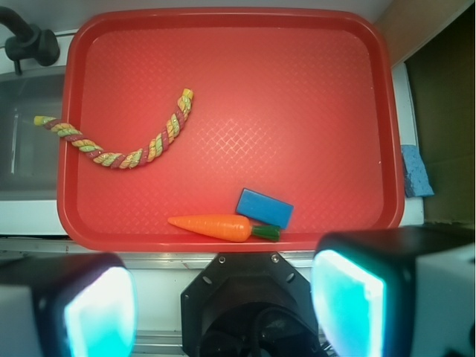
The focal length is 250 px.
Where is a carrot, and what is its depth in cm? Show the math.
Pixel: (216, 227)
Endpoints: (181, 228), (278, 228)
Apparent size = 278 - 181 = 97 px
True size: about 11.0 cm
Depth = focal length * true size / apparent size = 250 * 11.0 / 97 = 28.4 cm
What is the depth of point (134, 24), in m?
0.309
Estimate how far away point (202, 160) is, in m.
0.295
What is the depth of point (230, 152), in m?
0.297
